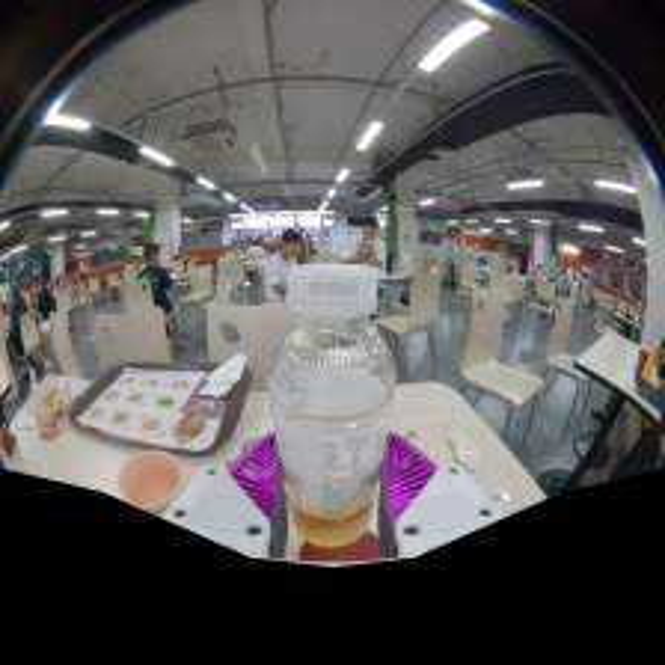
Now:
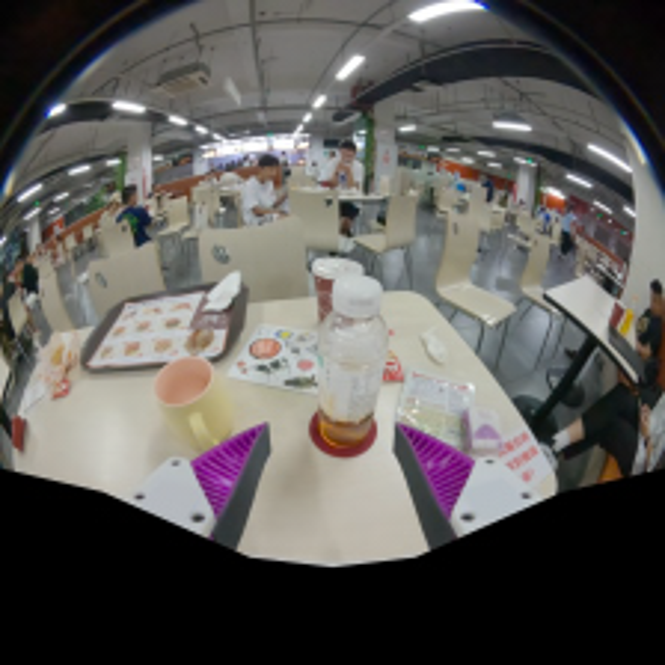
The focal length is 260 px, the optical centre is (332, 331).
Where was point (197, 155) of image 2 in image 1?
[225, 224]
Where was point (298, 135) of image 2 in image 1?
[323, 211]
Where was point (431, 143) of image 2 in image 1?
[451, 217]
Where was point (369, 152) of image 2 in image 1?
[391, 230]
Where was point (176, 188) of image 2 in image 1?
[203, 255]
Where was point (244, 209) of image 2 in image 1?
[267, 285]
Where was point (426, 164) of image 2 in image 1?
[446, 239]
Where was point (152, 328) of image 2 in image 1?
[145, 401]
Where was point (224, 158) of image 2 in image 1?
[251, 231]
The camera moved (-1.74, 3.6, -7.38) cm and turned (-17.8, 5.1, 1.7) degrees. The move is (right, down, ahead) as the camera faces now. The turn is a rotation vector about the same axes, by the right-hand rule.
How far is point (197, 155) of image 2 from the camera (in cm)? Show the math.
Same point in image 1: (225, 224)
Lens distortion: too large to triangulate
Depth ≈ 524.9 cm
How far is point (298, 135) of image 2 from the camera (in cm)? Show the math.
Same point in image 1: (323, 211)
Lens distortion: too large to triangulate
Depth ≈ 591.5 cm
